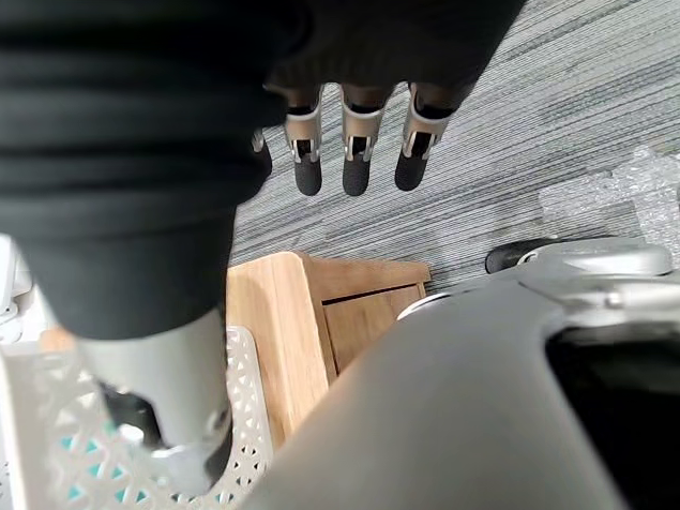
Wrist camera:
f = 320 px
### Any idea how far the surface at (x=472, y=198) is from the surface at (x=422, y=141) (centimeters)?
54.4 cm

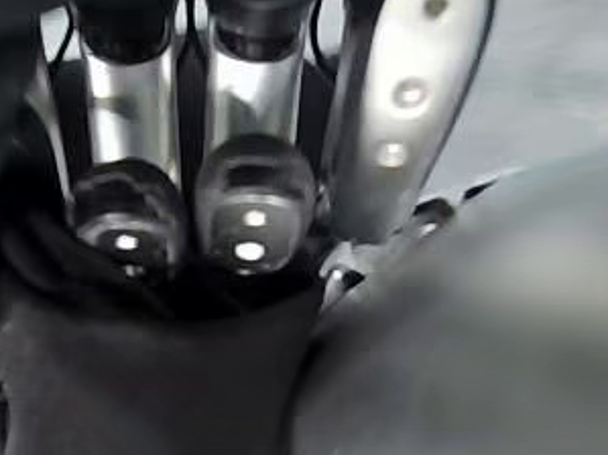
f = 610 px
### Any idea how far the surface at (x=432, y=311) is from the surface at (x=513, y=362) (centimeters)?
1.5 cm

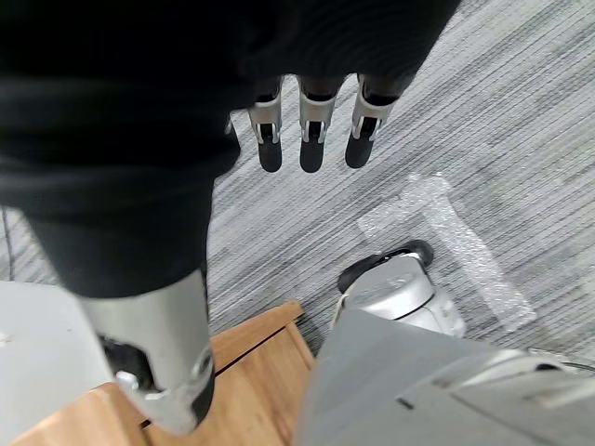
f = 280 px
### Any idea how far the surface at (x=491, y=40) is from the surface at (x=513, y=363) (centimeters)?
66.4 cm

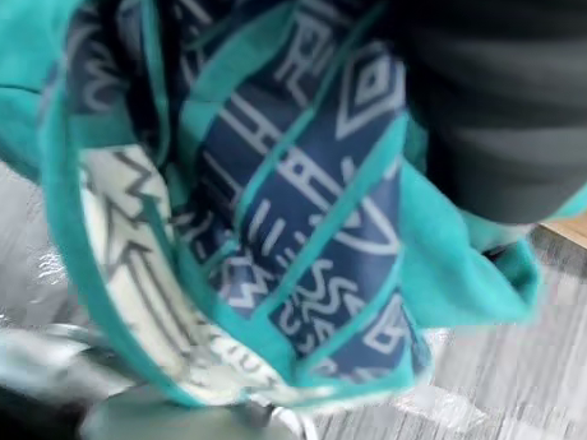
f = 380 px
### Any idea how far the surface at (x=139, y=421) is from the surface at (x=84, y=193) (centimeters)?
8.1 cm

